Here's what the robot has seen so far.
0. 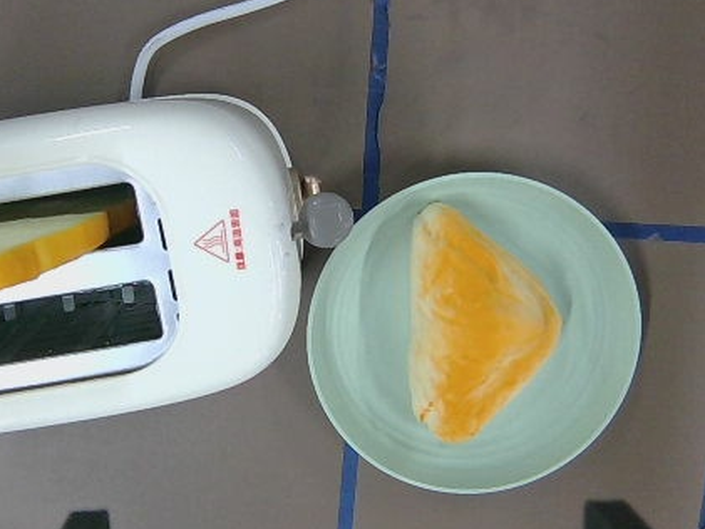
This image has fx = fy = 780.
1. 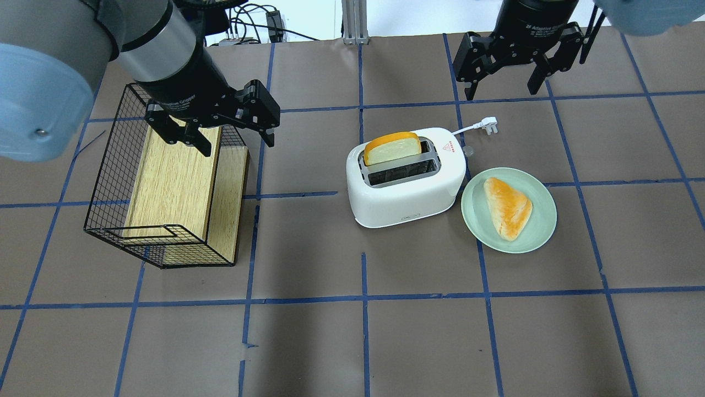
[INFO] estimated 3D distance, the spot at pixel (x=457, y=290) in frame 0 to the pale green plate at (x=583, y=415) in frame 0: 5.1 inches.
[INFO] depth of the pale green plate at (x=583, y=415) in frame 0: 19.8 inches.
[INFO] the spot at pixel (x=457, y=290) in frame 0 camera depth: 17.5 inches.
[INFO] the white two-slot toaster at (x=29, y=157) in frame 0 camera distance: 11.9 inches.
